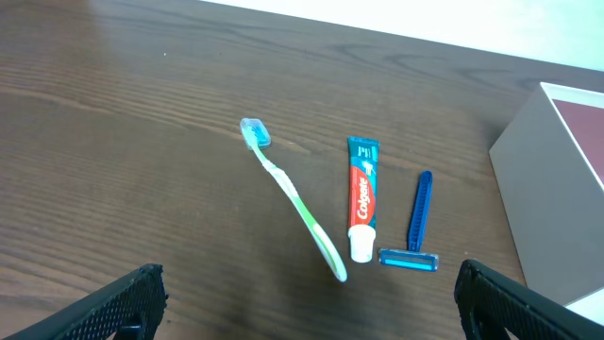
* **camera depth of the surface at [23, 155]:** 0.283 m
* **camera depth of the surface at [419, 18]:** 0.533 m
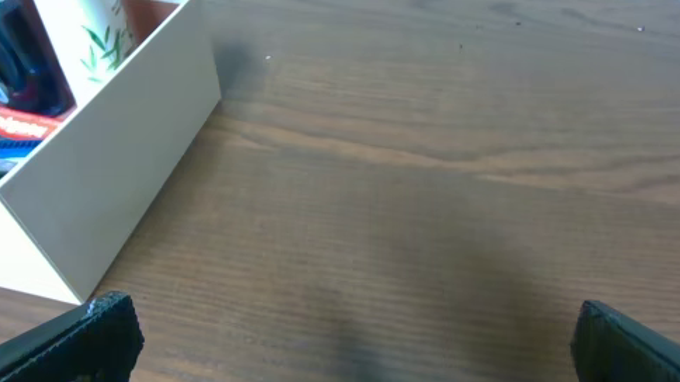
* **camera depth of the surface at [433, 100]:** 0.372 m
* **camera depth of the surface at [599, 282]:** 0.260 m
